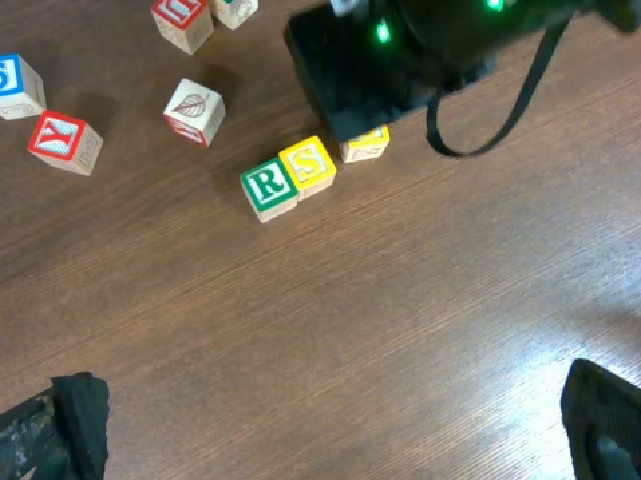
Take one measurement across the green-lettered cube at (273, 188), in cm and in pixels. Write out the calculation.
Real size: about 3.0 cm
Edge pixels: (249, 200), (290, 180)
Size in pixels = sqrt((290 - 249)^2 + (200 - 180)^2) = 46 px
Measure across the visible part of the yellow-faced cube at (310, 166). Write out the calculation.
Real size: about 3.0 cm
Edge pixels: (290, 176), (329, 158)
Size in pixels = sqrt((329 - 290)^2 + (176 - 158)^2) = 43 px
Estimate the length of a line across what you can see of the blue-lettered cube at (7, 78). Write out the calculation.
Real size: about 4.1 cm
Edge pixels: (3, 57), (15, 118)
Size in pixels = sqrt((15 - 3)^2 + (118 - 57)^2) = 62 px
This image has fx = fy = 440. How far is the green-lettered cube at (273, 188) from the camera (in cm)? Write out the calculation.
Depth = focal length * real size / size in pixels = 440 * 3.0 / 46 = 28.7 cm
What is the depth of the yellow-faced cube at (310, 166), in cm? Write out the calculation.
Depth = focal length * real size / size in pixels = 440 * 3.0 / 43 = 30.7 cm
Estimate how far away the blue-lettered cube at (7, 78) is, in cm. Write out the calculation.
Depth = focal length * real size / size in pixels = 440 * 4.1 / 62 = 29.1 cm
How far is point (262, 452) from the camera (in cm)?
29.2
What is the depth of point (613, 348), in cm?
32.5
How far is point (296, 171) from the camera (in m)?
0.29
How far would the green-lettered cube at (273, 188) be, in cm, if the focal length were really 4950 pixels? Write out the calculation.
Depth = focal length * real size / size in pixels = 4950 * 3.0 / 46 = 322.8 cm
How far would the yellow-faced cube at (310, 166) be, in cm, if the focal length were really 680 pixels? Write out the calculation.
Depth = focal length * real size / size in pixels = 680 * 3.0 / 43 = 47.4 cm
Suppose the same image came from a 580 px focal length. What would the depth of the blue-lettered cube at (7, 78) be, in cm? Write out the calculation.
Depth = focal length * real size / size in pixels = 580 * 4.1 / 62 = 38.4 cm
